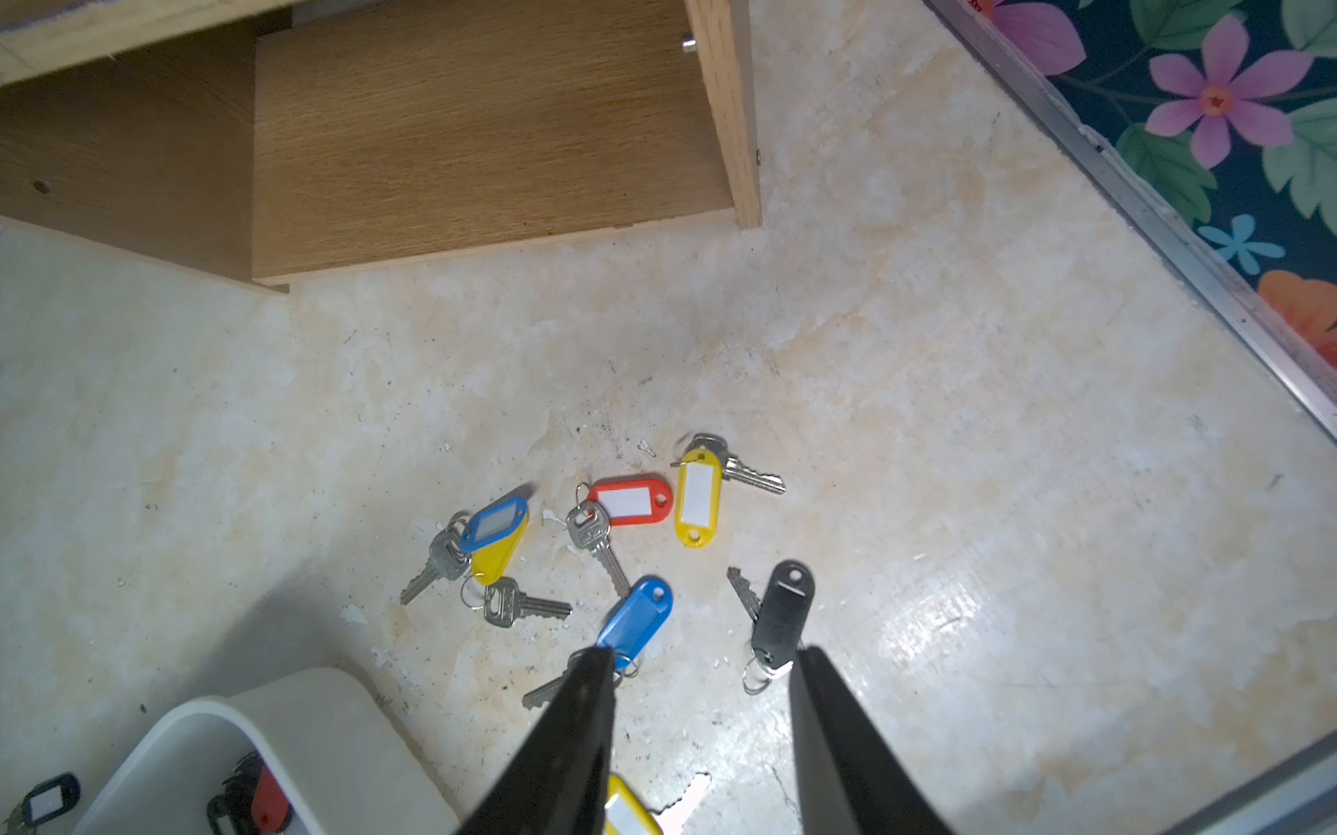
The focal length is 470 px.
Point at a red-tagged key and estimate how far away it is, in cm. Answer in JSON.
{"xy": [638, 499], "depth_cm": 25.5}
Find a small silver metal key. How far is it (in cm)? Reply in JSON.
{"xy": [508, 604], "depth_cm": 26.8}
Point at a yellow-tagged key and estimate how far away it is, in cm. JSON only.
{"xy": [698, 471], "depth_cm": 24.8}
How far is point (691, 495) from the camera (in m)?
0.25
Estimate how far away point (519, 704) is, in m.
0.26
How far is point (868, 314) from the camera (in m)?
0.24
